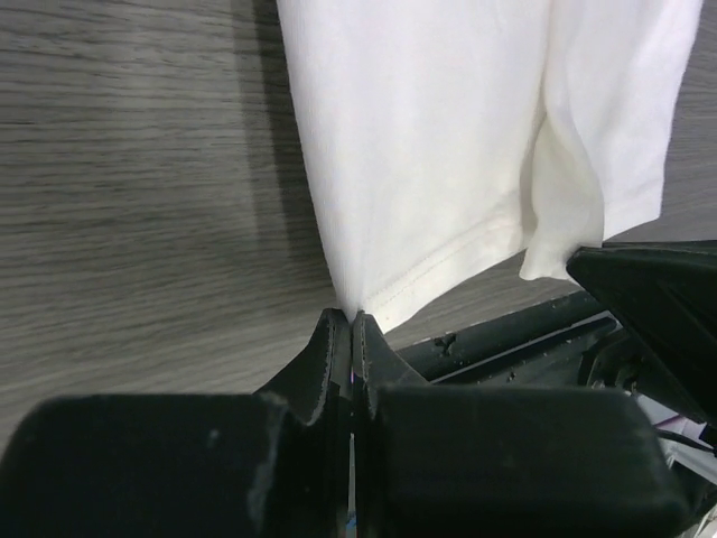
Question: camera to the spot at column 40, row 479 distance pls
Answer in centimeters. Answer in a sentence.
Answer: In camera coordinates, the spot at column 40, row 479 has a depth of 3.1 centimeters.

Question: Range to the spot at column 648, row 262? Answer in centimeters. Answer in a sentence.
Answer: From where the picture was taken, the spot at column 648, row 262 is about 16.6 centimeters away.

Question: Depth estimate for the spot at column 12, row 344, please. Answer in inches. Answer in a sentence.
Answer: The distance between the lens and the spot at column 12, row 344 is 4.6 inches.

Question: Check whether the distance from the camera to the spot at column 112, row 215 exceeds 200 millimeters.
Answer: nope

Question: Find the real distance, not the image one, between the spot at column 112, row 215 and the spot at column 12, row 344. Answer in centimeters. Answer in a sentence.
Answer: From the spot at column 112, row 215 to the spot at column 12, row 344 it is 4.4 centimeters.

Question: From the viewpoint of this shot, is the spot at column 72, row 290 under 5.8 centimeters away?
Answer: nope

